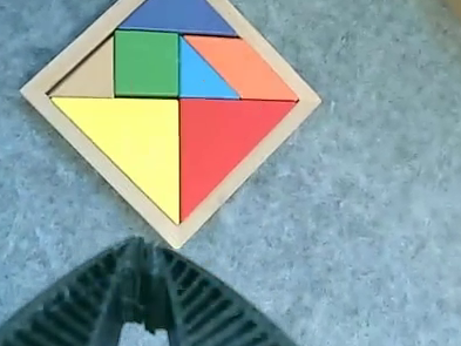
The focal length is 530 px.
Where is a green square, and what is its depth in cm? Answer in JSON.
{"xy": [147, 62], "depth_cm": 29.1}
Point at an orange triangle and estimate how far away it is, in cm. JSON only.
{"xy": [248, 72], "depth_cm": 30.1}
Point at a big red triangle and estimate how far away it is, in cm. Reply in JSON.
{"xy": [229, 144], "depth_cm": 29.7}
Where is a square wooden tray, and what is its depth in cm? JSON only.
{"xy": [100, 22], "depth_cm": 28.9}
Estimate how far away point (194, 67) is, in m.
0.295
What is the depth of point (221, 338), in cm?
9.3
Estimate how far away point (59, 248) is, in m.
0.285
